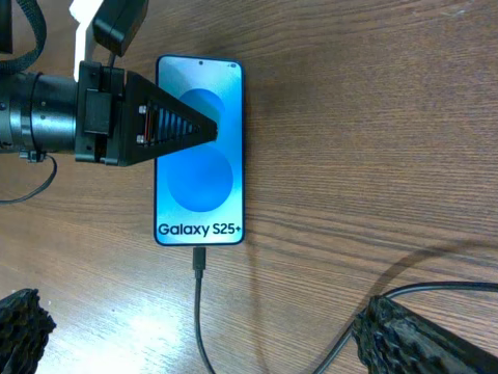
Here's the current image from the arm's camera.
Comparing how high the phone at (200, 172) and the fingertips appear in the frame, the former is higher.
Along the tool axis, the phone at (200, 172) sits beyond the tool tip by 19 centimeters.
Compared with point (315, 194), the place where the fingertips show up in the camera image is lower.
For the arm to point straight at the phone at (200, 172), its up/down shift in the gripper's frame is 4 centimeters down.
